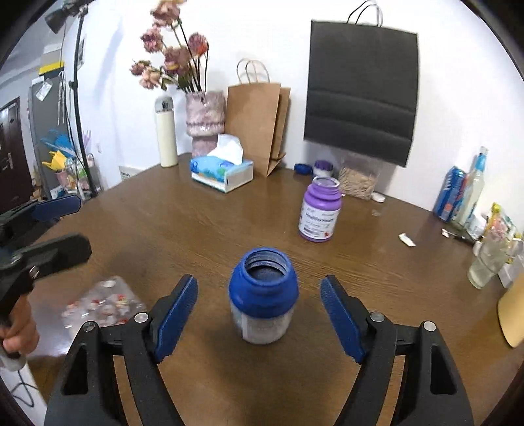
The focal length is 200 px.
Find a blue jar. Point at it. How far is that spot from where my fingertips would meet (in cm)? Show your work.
Where the fingertips would meet: at (260, 277), depth ≈ 12.9 cm
Blue jar: at (264, 295), depth ≈ 14.2 cm
Forward = object depth − fingertip depth = 14.2 − 12.9 = 1.3 cm
Right of the fingertips ≈ 0.3 cm
Down from the fingertips ≈ 1.8 cm
Distance = √(forward² + right² + down²) = √(1.3² + 0.3² + 1.8²) = 2.2 cm
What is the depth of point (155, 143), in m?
0.846
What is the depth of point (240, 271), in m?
0.151
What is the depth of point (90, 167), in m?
1.257
